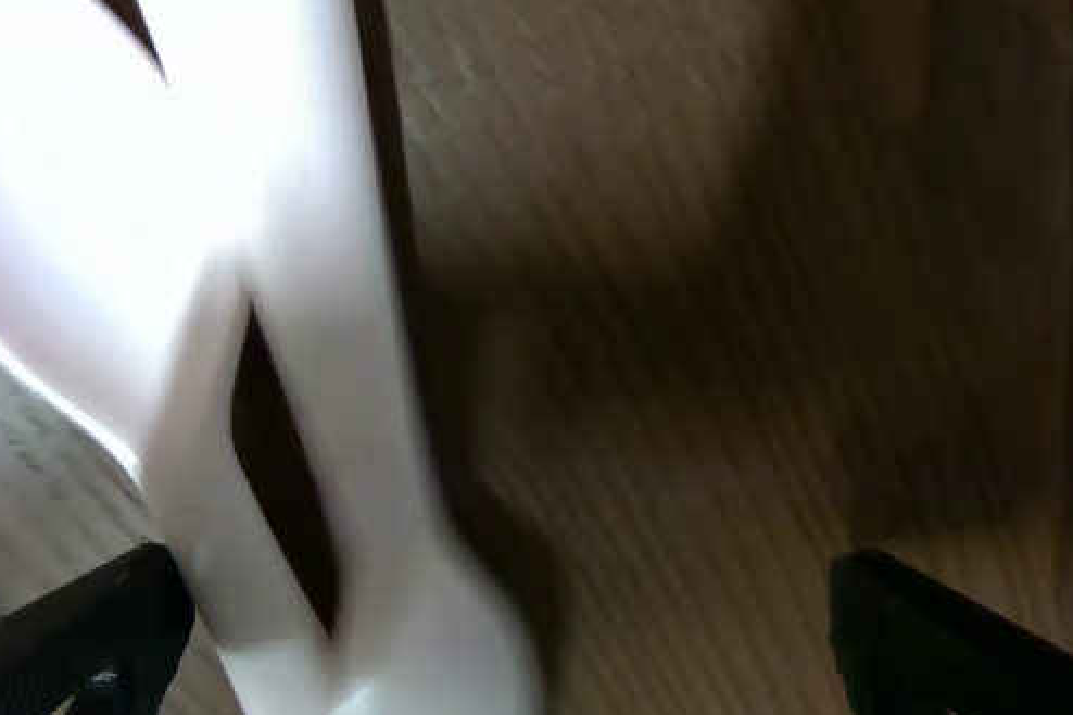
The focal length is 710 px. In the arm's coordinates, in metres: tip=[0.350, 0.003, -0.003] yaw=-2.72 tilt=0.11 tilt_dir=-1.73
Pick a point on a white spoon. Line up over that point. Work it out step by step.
White spoon: at (64, 203)
Where the gripper would land: (490, 543)
Error right in the picture ~ -0.050 m
Error up in the picture ~ 0.050 m
Picture right, in the arm's axes = (cos(yaw), sin(yaw)) = (cos(-2.72), sin(-2.72)) = (-0.912, -0.409)
Picture up, in the arm's axes = (-sin(yaw), cos(yaw)) = (0.409, -0.912)
Move = error right * picture right + error up * picture up = -0.050 * (-0.912, -0.409) + 0.050 * (0.409, -0.912) = (0.066, -0.025) m
Goal = tip + move = (0.350, 0.003) + (0.066, -0.025) = (0.416, -0.022) m
Length of the move = sqrt(0.066**2 + (-0.025)**2) = 0.071 m
Lined up to begin with (within 0.02 m)? 0.071 >= 0.02, so no
